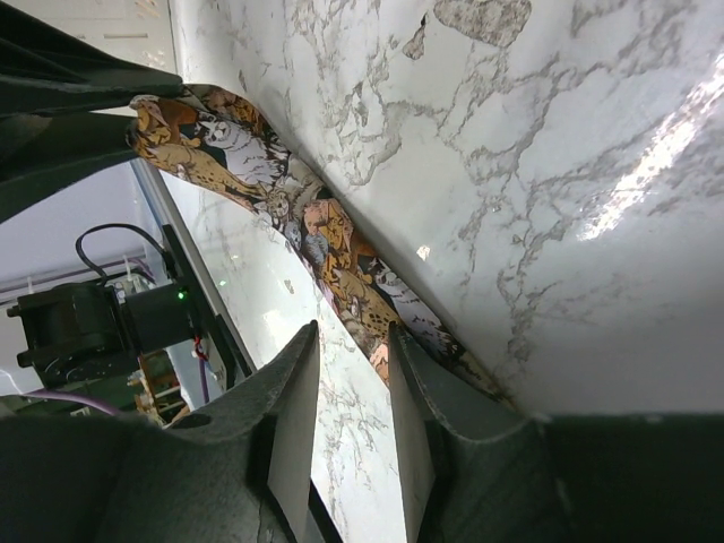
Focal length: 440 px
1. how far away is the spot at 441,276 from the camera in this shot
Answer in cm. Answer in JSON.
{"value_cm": 12.9}
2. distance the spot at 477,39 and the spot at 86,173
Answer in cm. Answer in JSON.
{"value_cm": 17.0}
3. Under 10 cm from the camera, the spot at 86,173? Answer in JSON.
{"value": false}
